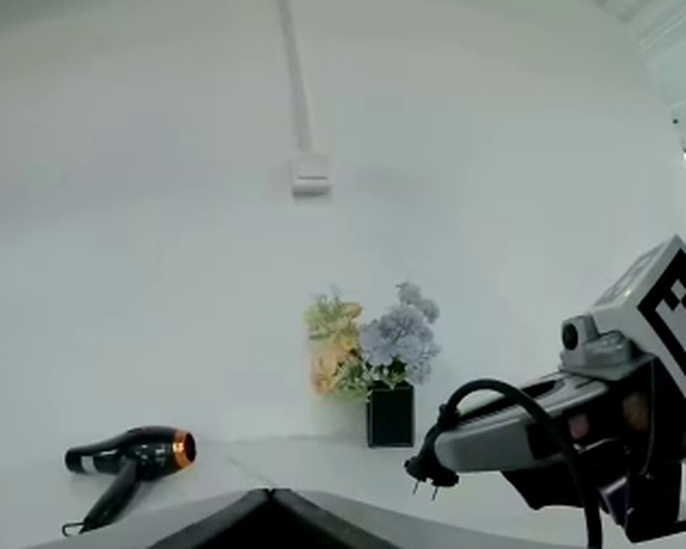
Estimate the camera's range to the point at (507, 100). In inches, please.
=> About 41.4 inches
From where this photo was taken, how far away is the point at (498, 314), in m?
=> About 0.861 meters
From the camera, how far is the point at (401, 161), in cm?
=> About 88.2 centimeters
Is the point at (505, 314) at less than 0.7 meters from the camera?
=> Nope
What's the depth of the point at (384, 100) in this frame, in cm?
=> About 91.6 centimeters
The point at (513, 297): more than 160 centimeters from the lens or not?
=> Nope
